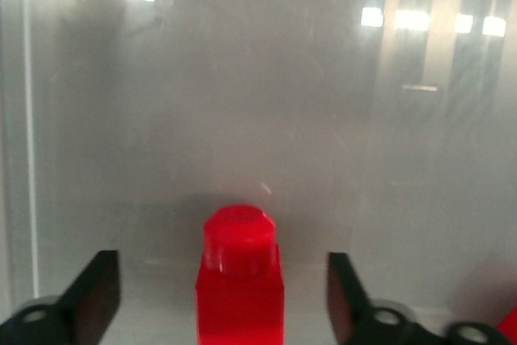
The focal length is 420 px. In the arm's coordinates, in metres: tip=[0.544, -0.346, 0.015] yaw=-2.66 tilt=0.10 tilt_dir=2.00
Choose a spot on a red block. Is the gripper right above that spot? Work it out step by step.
Red block: at (240, 315)
Spot straight below the gripper: (222, 283)
Offset right in the picture ≈ 0.007 m
Offset up in the picture ≈ 0.001 m
Picture right, in the arm's axes = (cos(yaw), sin(yaw)) = (cos(-2.66), sin(-2.66)) = (-0.886, -0.463)
Picture up, in the arm's axes = (-sin(yaw), cos(yaw)) = (0.463, -0.886)
Move = offset right × picture right + offset up × picture up = 0.007 × (-0.886, -0.463) + 0.001 × (0.463, -0.886) = (-0.006, -0.004) m
Target = tip + move = (0.544, -0.346) + (-0.006, -0.004) = (0.538, -0.350) m
Distance to move = √((-0.006)² + (-0.004)²) = 0.007 m
Lined up (within 0.02 m)? 0.007 < 0.02, so yes
